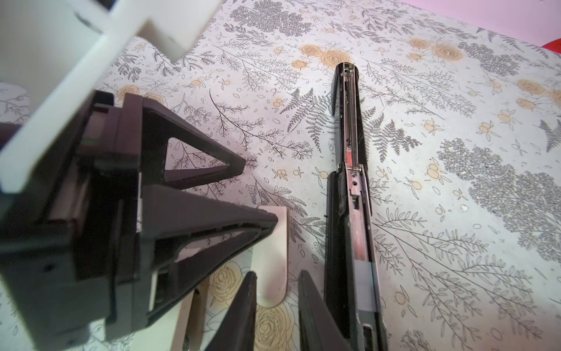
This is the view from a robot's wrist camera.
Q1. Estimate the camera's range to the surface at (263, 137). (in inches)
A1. 8.7 inches

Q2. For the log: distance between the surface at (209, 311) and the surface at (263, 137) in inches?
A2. 6.1 inches

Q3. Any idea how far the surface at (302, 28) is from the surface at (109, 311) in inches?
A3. 15.7 inches

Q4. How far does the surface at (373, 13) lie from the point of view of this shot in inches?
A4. 14.2 inches

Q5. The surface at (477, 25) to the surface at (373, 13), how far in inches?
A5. 6.8 inches

